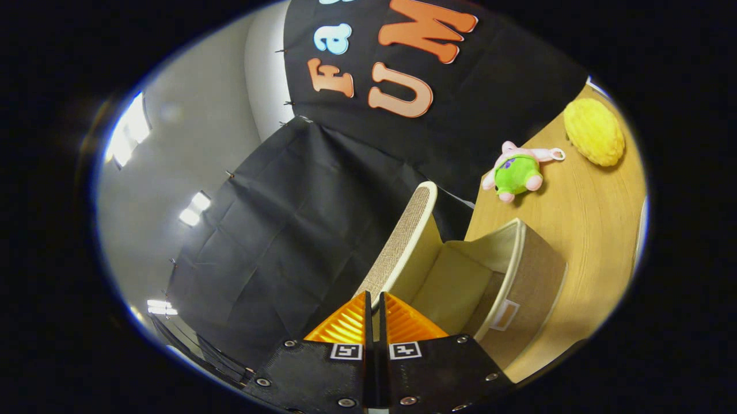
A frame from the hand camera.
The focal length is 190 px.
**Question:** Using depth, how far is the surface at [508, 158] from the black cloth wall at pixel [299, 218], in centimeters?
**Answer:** 97.4 centimeters.

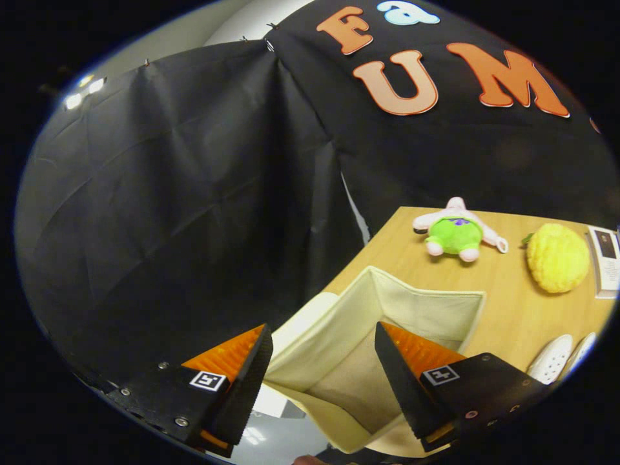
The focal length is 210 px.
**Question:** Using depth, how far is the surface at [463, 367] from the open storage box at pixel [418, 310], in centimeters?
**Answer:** 25.6 centimeters.

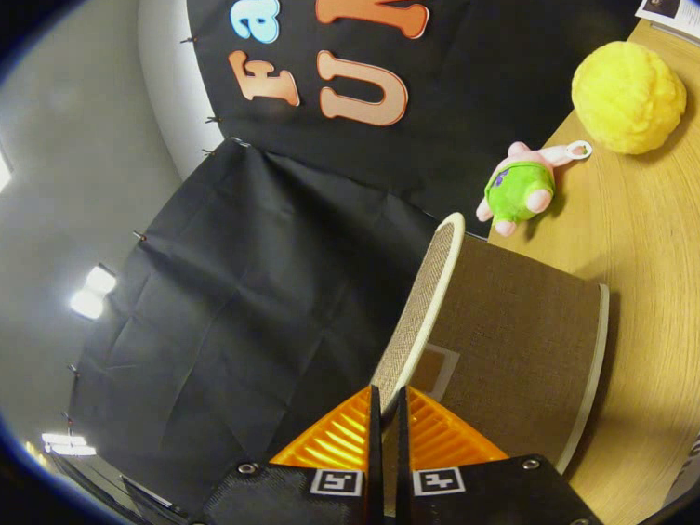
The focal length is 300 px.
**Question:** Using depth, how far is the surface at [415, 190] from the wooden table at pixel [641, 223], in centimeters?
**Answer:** 96.6 centimeters.

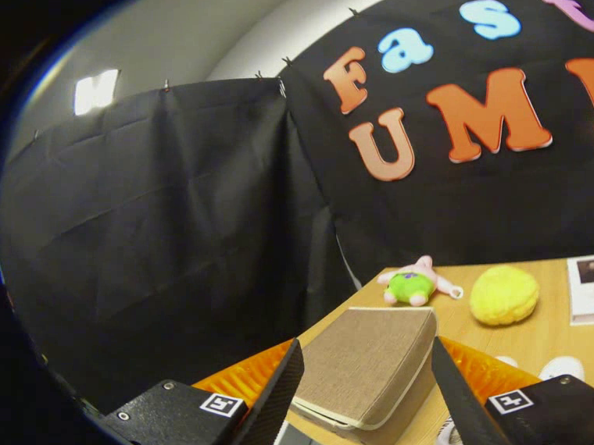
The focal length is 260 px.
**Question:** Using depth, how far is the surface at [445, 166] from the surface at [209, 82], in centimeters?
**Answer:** 139.8 centimeters.

